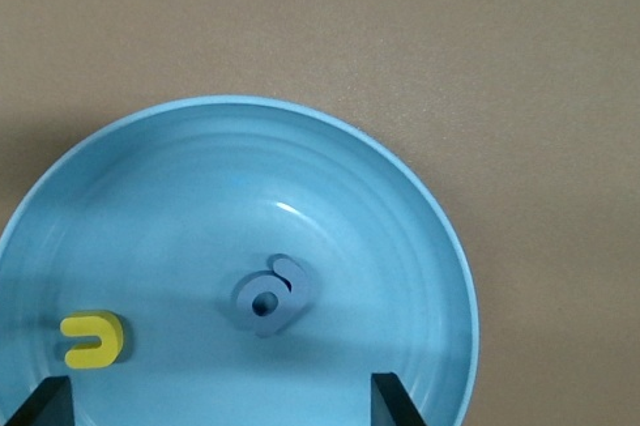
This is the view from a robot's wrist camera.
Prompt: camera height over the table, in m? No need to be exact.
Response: 0.22 m

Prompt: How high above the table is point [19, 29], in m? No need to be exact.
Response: 0.00 m

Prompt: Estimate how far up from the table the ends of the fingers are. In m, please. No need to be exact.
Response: 0.06 m

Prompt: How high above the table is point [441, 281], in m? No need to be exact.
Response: 0.02 m

